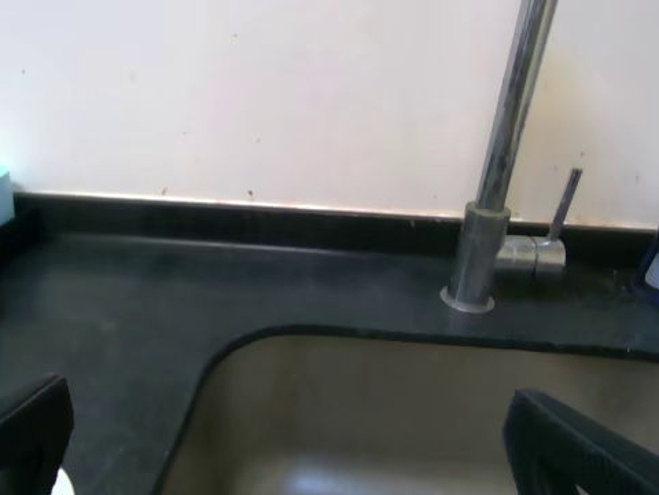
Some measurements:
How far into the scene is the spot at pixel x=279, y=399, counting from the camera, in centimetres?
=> Approximately 37.1 centimetres
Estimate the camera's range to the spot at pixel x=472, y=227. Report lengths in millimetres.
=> Approximately 389 millimetres
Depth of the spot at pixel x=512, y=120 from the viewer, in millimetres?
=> Approximately 349 millimetres
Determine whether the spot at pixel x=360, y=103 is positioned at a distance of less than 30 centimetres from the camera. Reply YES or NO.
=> NO
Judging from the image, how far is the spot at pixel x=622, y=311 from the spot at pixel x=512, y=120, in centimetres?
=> Approximately 22.0 centimetres
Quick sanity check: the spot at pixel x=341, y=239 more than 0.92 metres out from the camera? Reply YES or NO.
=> NO
